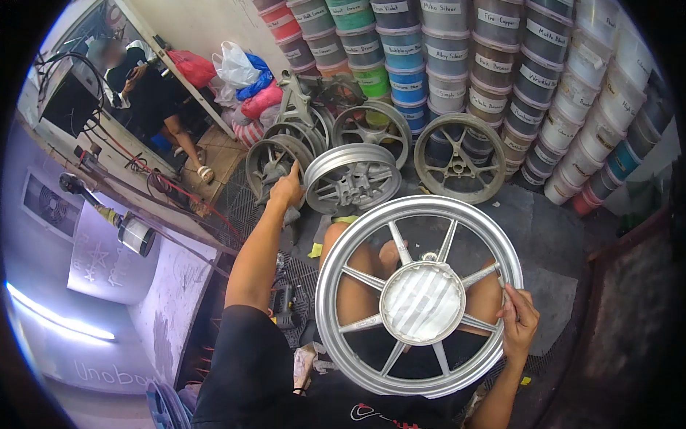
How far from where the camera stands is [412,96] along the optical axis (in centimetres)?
79.3

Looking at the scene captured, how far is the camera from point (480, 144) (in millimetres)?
788

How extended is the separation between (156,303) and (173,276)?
0.225m

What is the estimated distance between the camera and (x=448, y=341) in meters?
0.348

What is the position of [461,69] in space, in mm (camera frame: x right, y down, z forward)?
(404, -493, 565)

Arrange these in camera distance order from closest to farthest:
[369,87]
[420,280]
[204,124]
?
[420,280], [369,87], [204,124]

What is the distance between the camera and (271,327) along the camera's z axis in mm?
282

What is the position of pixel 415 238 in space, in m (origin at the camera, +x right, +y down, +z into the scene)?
(0.306, 0.102, 0.911)

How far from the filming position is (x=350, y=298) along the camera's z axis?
439 mm

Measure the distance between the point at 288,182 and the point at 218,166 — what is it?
54.21 inches

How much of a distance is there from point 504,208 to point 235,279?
3.382 feet

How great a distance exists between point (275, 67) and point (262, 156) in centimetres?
48.5

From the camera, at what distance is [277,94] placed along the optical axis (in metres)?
1.143

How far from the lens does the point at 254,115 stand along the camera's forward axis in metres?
1.242

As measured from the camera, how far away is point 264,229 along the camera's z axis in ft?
1.313

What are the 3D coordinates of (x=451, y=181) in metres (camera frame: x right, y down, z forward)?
(0.538, -0.161, 1.015)

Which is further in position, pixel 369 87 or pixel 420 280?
pixel 369 87

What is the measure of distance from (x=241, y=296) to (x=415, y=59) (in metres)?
0.846

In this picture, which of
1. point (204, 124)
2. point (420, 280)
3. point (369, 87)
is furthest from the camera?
point (204, 124)

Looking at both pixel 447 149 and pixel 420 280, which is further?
pixel 447 149

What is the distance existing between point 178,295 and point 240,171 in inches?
36.08

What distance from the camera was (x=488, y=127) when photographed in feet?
2.094
